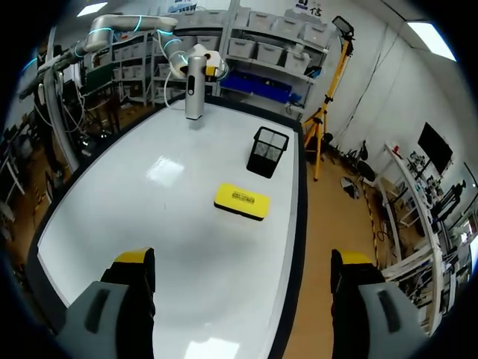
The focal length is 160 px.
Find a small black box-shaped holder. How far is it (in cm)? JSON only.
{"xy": [259, 166], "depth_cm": 39.8}
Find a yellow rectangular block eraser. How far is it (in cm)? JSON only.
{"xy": [234, 200], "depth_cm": 31.0}
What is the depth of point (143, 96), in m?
2.056
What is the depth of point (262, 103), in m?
2.106
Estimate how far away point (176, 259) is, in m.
0.231
